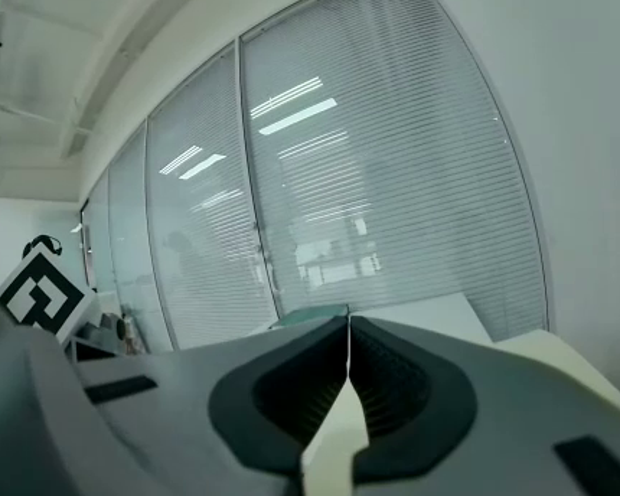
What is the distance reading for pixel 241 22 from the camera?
3.230ft

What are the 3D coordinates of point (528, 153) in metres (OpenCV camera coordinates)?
(0.717, -0.285, 0.460)

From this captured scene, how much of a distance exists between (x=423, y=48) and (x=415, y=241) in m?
0.79

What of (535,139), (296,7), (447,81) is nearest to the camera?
(535,139)

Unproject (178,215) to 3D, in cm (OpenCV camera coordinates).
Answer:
(-87.1, -18.5, 135.6)

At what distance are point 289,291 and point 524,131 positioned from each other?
1.11 meters

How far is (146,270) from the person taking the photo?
1685 mm

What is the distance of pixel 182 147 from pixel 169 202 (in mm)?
382

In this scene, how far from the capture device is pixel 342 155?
0.80 m

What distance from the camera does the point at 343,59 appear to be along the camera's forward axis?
2.400 feet

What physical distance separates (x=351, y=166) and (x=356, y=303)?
0.54m

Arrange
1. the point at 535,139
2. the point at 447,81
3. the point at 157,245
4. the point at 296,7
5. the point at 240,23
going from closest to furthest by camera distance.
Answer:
1. the point at 535,139
2. the point at 447,81
3. the point at 296,7
4. the point at 240,23
5. the point at 157,245

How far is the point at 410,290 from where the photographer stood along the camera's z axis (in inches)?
29.25

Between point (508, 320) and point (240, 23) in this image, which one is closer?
point (508, 320)

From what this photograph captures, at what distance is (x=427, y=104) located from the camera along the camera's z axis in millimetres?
613

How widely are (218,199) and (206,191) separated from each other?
4.72 inches

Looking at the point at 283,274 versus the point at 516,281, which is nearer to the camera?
the point at 516,281

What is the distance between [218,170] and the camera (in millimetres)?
1124

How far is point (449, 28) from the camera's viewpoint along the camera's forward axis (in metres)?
0.49

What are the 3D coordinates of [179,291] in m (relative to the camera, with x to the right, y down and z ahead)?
(-0.893, 0.320, 1.448)

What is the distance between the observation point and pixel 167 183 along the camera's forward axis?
4.601ft

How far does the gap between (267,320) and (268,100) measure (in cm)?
107.9

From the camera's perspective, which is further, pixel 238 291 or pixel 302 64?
pixel 238 291
